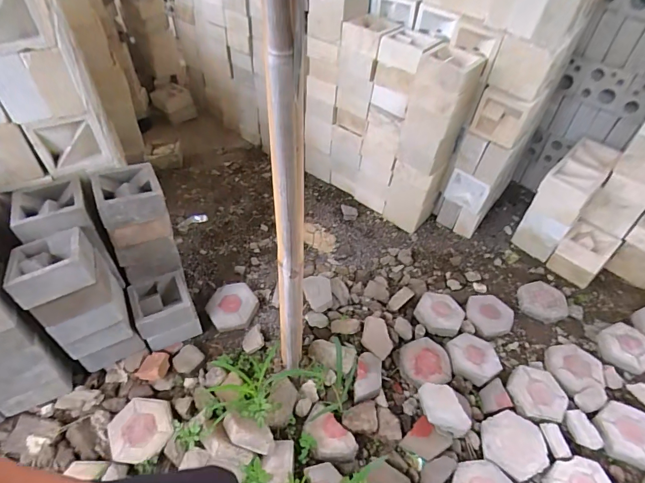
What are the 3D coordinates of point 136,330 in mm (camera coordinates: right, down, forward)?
(-671, 324, 1384)

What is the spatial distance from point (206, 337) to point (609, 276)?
6.788 ft

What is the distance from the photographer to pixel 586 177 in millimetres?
1762

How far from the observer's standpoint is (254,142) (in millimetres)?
2552

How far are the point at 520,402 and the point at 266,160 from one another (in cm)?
191.7

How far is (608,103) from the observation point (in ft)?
6.504

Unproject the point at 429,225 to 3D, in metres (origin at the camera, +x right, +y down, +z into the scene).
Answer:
(0.623, -0.093, 2.234)

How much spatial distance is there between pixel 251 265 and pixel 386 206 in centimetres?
82.6

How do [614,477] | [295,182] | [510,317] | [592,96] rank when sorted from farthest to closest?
[592,96] > [510,317] > [614,477] > [295,182]

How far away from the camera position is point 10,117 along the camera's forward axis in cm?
112.1

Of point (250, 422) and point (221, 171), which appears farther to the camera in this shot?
point (221, 171)

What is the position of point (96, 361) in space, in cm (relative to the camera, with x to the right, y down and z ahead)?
(-82.2, 43.5, 139.2)

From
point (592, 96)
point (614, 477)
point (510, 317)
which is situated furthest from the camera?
point (592, 96)

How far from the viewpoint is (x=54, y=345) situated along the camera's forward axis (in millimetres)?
1257

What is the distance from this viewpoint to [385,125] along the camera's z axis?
1910 millimetres

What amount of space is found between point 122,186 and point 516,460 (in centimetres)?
163.8

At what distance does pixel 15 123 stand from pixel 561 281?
240.8 cm

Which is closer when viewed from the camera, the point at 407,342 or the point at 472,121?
the point at 407,342

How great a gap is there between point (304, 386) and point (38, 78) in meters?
1.304

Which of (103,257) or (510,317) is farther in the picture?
(510,317)

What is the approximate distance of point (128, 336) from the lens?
1362mm

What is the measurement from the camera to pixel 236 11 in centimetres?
199.4

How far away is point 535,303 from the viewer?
1.768 meters
